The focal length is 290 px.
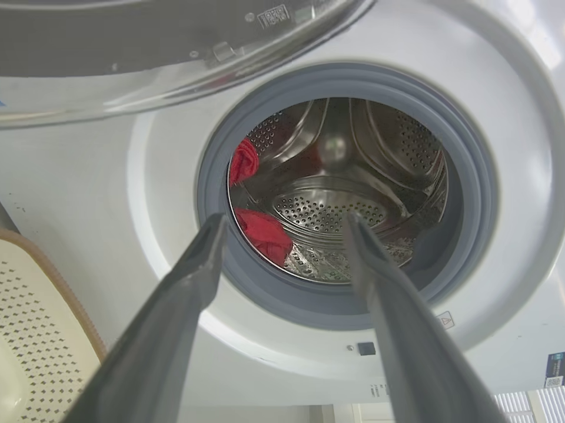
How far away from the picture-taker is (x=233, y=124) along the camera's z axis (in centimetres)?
32.3

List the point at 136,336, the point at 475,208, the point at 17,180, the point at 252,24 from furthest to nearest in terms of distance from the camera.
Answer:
the point at 17,180
the point at 475,208
the point at 252,24
the point at 136,336

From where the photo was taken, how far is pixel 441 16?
24.7 cm

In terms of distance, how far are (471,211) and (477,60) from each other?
0.495 ft

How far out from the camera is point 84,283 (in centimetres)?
45.6

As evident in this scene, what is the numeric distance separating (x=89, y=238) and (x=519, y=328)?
0.571m

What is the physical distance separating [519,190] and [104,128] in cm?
46.1

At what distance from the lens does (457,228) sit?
33.1cm

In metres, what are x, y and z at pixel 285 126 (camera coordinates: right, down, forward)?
(0.006, -0.204, 0.694)

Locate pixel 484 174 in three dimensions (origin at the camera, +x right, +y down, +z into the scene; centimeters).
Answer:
(20.8, -3.8, 29.2)

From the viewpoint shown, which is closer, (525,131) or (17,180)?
(525,131)

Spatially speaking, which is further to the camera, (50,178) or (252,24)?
(50,178)

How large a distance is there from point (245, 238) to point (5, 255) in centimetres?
30.3

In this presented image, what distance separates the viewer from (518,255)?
12.60 inches

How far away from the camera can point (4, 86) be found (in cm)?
34.1

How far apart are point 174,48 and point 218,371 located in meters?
0.461

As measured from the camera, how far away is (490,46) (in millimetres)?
247

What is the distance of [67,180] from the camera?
0.379 meters

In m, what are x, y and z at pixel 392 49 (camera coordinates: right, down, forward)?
(0.104, -0.154, 0.268)

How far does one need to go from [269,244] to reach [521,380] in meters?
0.419

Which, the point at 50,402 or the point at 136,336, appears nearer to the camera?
the point at 136,336

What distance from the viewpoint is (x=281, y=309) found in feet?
1.386

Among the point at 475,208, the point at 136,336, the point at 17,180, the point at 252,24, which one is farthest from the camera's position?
the point at 17,180
